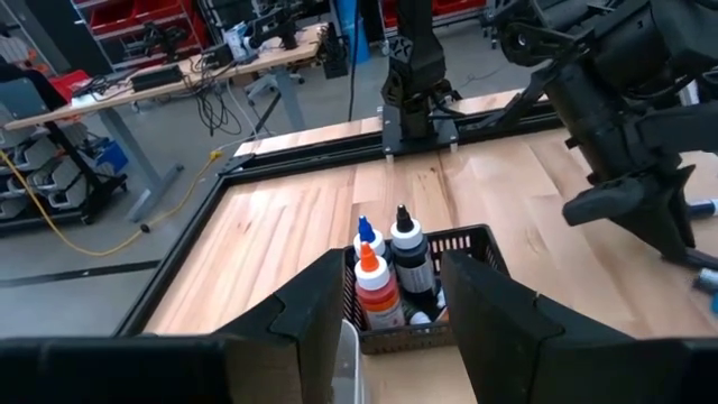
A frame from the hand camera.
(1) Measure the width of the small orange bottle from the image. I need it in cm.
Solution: 3.5
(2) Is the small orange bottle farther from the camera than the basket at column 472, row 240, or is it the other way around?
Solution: basket
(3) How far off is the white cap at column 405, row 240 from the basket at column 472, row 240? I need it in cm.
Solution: 9.2
